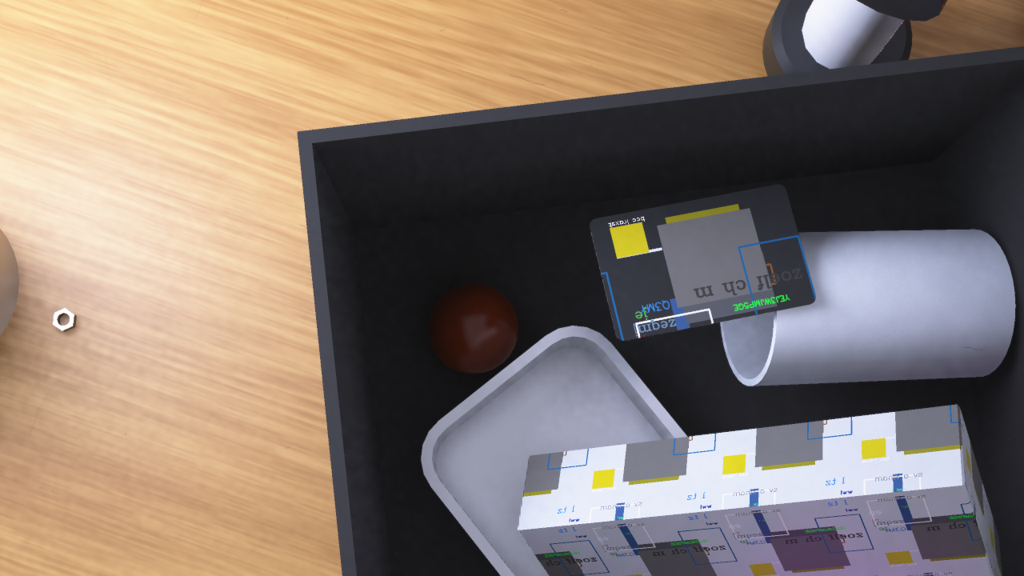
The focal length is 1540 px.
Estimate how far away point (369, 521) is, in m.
0.65
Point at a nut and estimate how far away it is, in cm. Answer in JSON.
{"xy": [58, 317], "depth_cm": 75.5}
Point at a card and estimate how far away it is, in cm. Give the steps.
Location: (702, 262)
Edges: (602, 281), (800, 242)
Size in the image = √((800 − 602)² + (281 − 242)²) = 202 px
Actual size ≈ 8.6 cm
Depth = focal length × actual size / size in the image = 1540 × 8.6 / 202 = 65.6 cm
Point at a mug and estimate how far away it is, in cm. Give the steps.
Location: (884, 312)
Edges: (864, 231), (870, 380)
Size in the image = √((870 − 864)² + (380 − 231)²) = 149 px
Actual size ≈ 6.5 cm
Depth = focal length × actual size / size in the image = 1540 × 6.5 / 149 = 67.2 cm
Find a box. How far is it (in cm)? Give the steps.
Location: (770, 502)
Edges: (524, 490), (984, 490)
Size in the image = 984 − 524 = 460 px
Actual size ≈ 18.1 cm
Depth = focal length × actual size / size in the image = 1540 × 18.1 / 460 = 60.6 cm
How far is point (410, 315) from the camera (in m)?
0.76
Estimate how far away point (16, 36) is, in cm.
78.2
